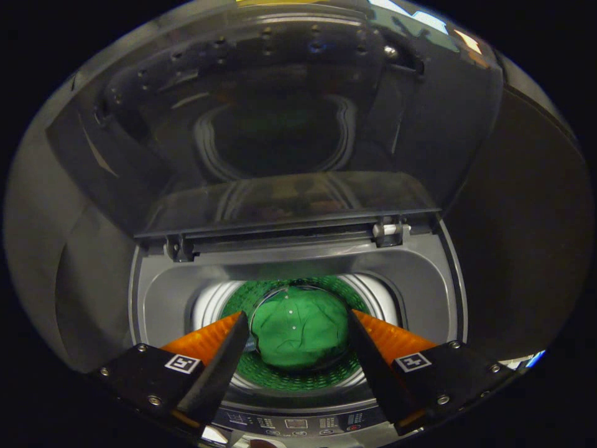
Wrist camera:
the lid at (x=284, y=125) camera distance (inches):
4.8
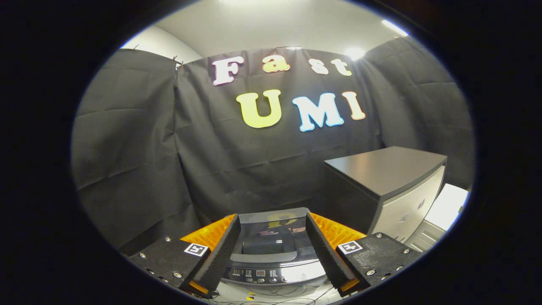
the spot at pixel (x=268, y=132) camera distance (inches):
36.6
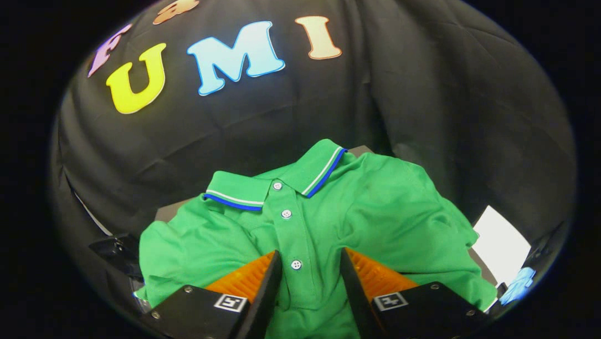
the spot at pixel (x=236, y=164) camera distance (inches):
28.8
